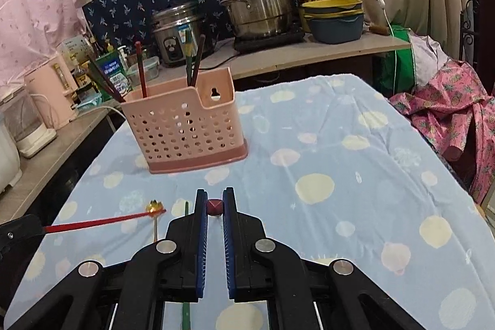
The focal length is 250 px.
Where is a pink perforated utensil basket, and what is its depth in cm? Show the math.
Pixel: (184, 127)
Endpoints: (173, 80), (194, 169)
Apparent size = √((194 − 173)² + (169 − 80)²) = 91 px
Actual size ≈ 15.9 cm
Depth = focal length × actual size ÷ apparent size = 250 × 15.9 ÷ 91 = 43.7 cm
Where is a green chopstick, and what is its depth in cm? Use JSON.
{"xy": [186, 328], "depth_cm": 19.8}
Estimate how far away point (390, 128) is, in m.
0.36
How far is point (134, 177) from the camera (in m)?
0.46
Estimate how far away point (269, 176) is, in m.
0.36
